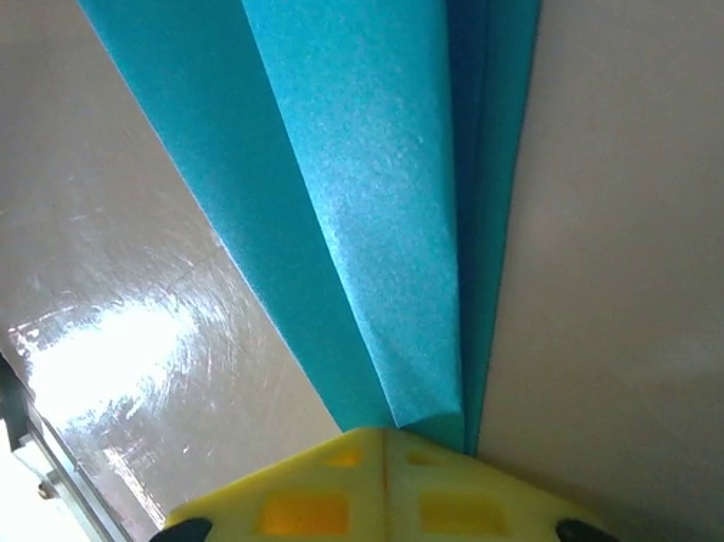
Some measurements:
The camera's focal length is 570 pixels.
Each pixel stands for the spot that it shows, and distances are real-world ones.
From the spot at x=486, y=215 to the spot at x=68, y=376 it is 20.8 centimeters.
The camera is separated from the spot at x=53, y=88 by 13.5 centimeters.
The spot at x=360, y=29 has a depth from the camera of 6.2 centimeters.
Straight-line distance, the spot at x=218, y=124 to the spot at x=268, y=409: 6.2 centimeters.
